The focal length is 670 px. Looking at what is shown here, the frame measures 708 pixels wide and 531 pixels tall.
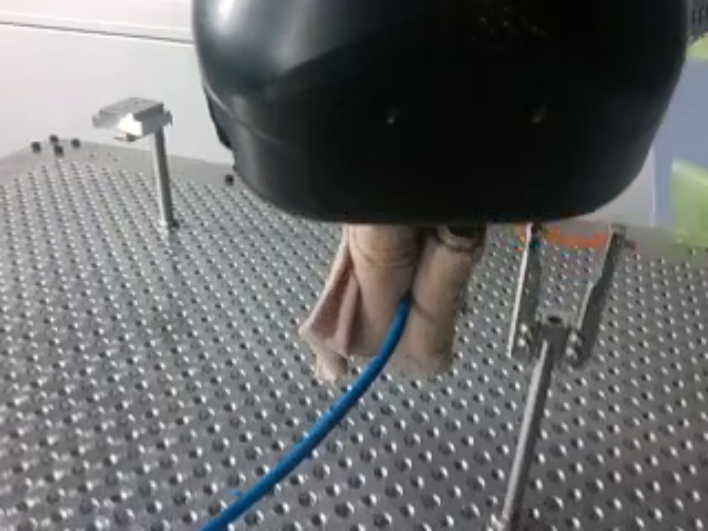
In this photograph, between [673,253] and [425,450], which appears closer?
[425,450]

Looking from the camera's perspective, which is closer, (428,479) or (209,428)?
(428,479)

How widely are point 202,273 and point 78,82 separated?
0.870m

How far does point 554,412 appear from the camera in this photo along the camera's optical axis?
40.8 cm

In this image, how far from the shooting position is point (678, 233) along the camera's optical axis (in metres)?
0.633

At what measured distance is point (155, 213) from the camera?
63.6 centimetres

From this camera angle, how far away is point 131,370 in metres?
0.433

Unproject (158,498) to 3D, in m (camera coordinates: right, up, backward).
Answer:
(-0.100, -0.119, -0.343)

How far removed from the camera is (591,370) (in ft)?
1.461

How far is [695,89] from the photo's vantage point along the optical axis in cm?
92.8

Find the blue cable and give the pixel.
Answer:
[330,419]

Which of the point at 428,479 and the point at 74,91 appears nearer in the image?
the point at 428,479

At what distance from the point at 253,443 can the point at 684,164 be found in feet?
1.694

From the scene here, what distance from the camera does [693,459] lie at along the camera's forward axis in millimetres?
377

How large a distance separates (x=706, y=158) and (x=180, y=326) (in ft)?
2.097

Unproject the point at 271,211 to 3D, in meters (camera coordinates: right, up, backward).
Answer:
(-0.080, 0.052, -0.650)

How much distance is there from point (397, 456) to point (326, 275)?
205mm

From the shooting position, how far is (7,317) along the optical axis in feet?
1.578
